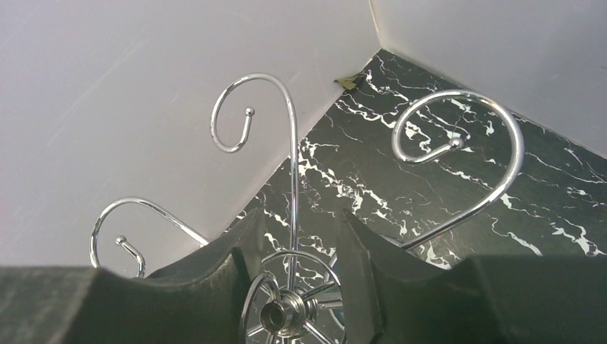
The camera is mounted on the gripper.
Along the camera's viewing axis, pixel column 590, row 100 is 33.2 centimetres out.
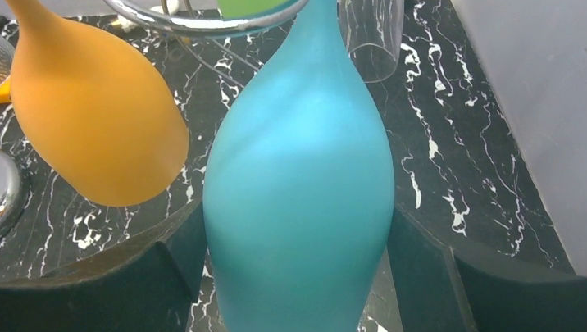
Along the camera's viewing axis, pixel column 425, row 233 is 9.7 centimetres out.
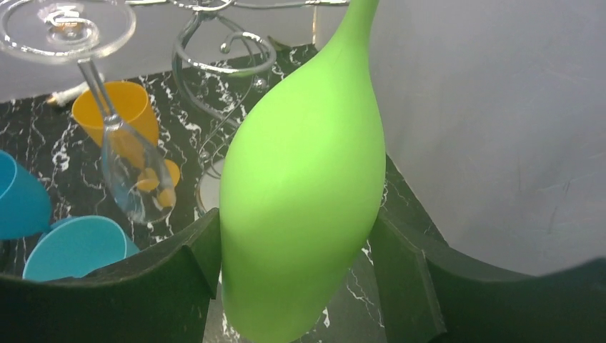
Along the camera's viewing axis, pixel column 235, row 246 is 12.0 centimetres out.
